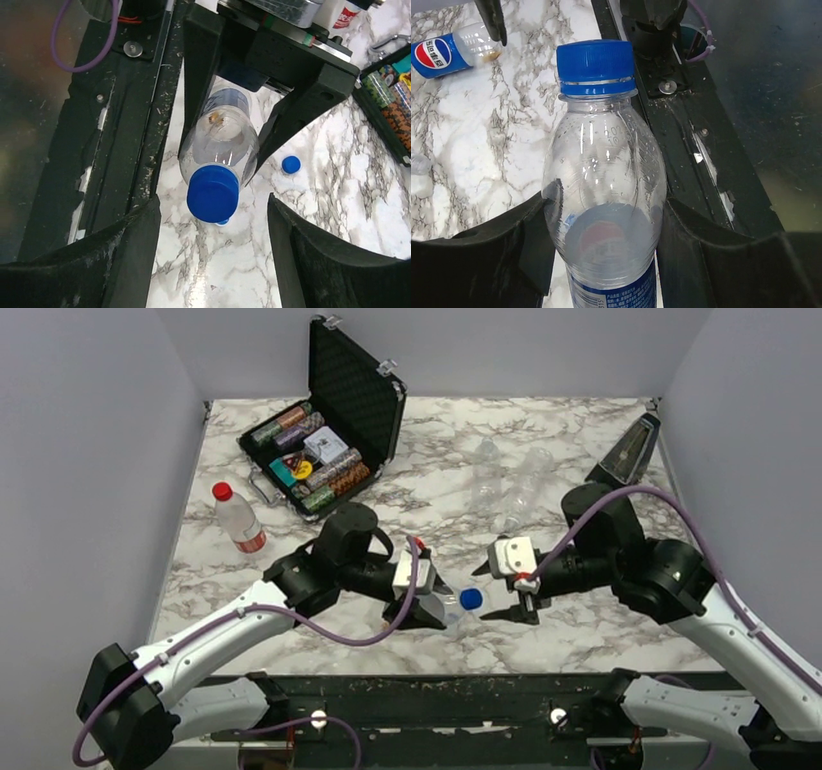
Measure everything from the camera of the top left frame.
Measured left/right from the fingertips, the loose blue cap located at (291, 165) sits 0.12 meters right.
The approach depth from the fingertips to the loose blue cap located at (291, 165) is about 0.22 meters.
